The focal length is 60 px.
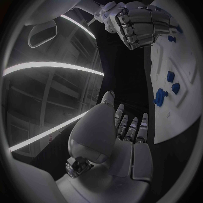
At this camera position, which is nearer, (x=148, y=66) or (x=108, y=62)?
(x=148, y=66)

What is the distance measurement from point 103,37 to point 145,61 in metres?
1.110

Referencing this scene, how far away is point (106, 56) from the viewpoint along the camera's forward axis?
133.3 centimetres

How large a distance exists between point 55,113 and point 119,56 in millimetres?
2631

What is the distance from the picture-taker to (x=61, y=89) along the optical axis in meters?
1.769

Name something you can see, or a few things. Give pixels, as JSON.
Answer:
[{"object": "board", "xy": [186, 63]}]

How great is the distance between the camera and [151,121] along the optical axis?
0.241 m

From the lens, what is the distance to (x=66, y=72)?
183.8 cm

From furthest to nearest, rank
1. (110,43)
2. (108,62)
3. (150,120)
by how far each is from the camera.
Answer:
(108,62) → (110,43) → (150,120)

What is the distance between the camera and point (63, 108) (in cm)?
205.0

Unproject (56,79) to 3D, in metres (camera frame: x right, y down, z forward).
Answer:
(-1.626, -0.635, 1.618)

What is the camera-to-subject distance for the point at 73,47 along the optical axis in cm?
189.7

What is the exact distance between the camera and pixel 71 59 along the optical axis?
198.4cm

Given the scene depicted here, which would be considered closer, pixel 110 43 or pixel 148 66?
pixel 148 66

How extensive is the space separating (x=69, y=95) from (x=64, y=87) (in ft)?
1.226

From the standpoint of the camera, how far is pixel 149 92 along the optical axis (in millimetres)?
336

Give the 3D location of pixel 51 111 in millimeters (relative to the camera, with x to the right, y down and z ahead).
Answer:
(-1968, 295, 1666)

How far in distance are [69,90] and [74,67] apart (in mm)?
882
